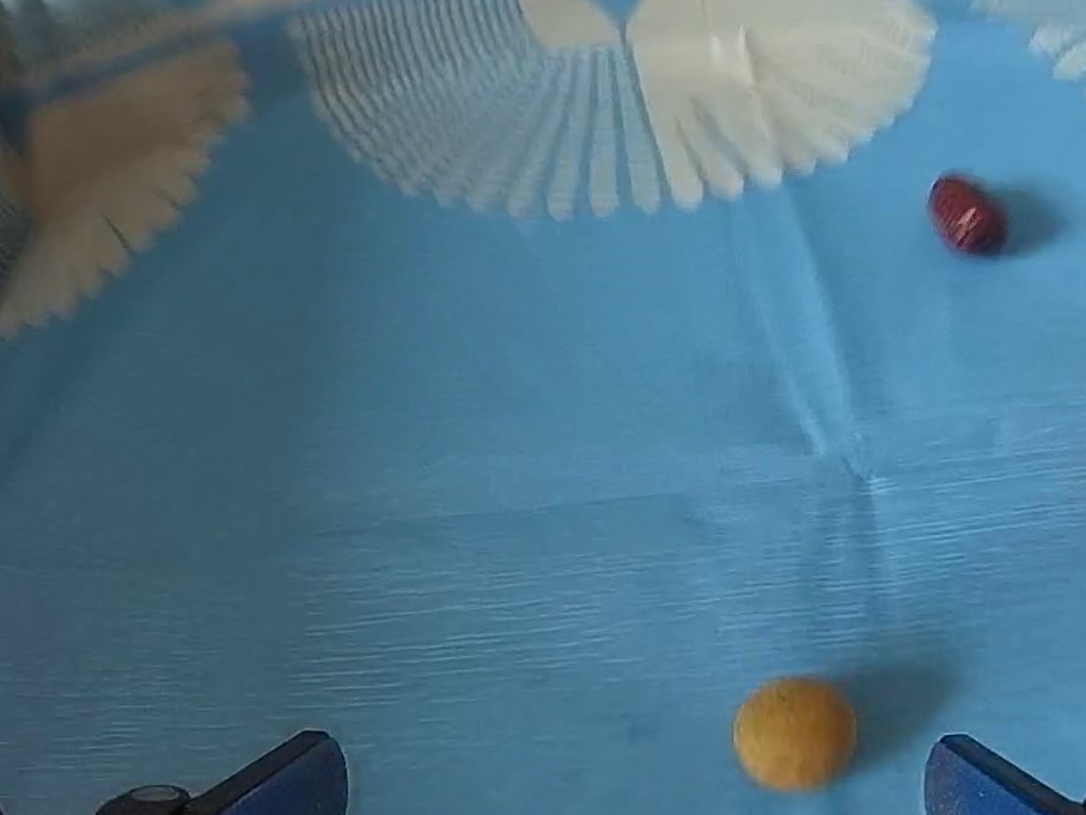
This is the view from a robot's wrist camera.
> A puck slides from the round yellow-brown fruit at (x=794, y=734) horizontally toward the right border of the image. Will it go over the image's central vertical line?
no
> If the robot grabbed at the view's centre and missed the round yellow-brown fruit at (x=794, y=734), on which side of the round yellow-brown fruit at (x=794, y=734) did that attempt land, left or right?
left
